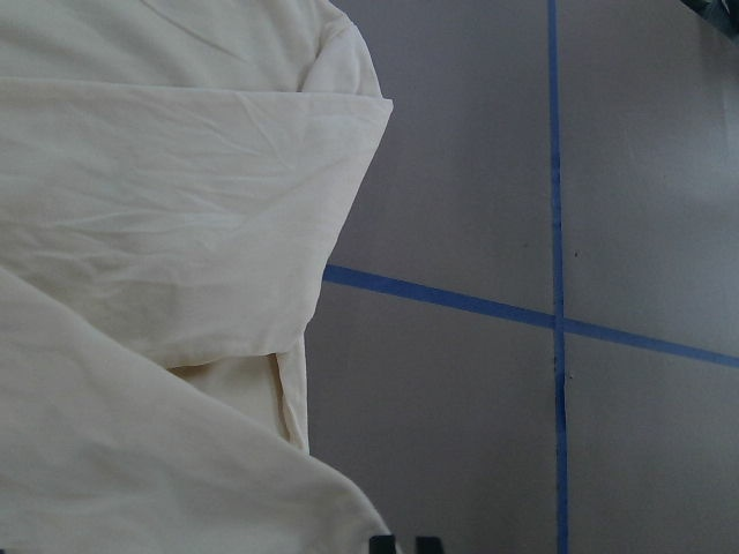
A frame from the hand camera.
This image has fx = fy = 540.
<question>Quick one: depth of the spot at (696, 275) in metres? Answer in a sentence.</question>
<answer>The distance from the camera to the spot at (696, 275) comes out to 0.508 m.</answer>
<question>Of the spot at (497, 327) and the spot at (372, 485), which has the smaller depth? Answer in a sentence.</question>
<answer>Between the spot at (497, 327) and the spot at (372, 485), the one that comes first in depth is the spot at (372, 485).</answer>
<question>Give the depth of the spot at (232, 64) relative to the camera. Give it in metres. Answer in a sentence.</question>
<answer>The spot at (232, 64) appears at a camera distance of 0.293 m.</answer>
<question>What's the range from the camera to the spot at (575, 182) in metres? Answer in a sentence.</question>
<answer>The distance from the camera to the spot at (575, 182) is 0.437 m.</answer>
<question>Checking: how far is the spot at (666, 487) from my camera right now in metres? Answer in a sentence.</question>
<answer>In this image, the depth of the spot at (666, 487) is roughly 0.422 m.</answer>
<question>How far away does the spot at (531, 212) sit from the point where this was shot in metres? Answer in a sentence.</question>
<answer>The image puts the spot at (531, 212) at a depth of 0.400 m.</answer>
